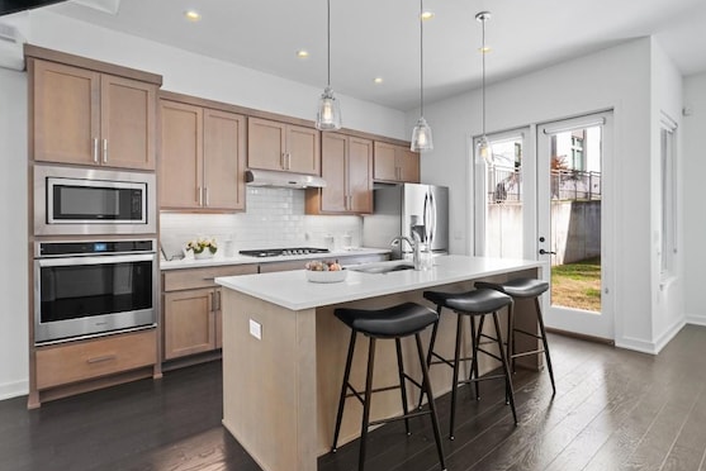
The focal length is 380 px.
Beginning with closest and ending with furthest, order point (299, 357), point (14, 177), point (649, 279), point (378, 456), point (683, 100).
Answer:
point (299, 357) → point (378, 456) → point (14, 177) → point (649, 279) → point (683, 100)

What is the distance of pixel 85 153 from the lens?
274cm

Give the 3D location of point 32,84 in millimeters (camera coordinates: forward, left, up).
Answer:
(2540, 2225, 1051)

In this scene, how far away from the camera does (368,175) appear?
5.06m

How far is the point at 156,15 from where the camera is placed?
3088 mm

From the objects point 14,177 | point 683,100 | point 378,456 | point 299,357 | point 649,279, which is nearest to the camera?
point 299,357

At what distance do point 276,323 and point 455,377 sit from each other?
3.67ft

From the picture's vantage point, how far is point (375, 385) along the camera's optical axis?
2.35 metres

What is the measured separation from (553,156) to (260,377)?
4.06m

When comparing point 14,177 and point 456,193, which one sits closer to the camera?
point 14,177

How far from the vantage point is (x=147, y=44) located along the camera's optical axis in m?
3.51

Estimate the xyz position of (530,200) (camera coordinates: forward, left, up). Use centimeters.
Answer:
(455, -211, 42)

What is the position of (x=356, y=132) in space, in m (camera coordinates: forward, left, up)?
(4.89, -0.05, 1.35)

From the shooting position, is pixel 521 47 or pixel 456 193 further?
pixel 456 193

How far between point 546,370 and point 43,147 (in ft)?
14.0

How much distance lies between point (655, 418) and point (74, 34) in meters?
5.19

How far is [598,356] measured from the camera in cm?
361

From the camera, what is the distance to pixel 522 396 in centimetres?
278

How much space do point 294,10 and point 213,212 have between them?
6.55 feet

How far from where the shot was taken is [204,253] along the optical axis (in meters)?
3.71

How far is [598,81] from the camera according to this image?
12.9 ft

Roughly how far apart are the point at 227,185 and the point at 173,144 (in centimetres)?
62

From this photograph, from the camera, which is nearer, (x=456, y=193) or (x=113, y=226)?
(x=113, y=226)
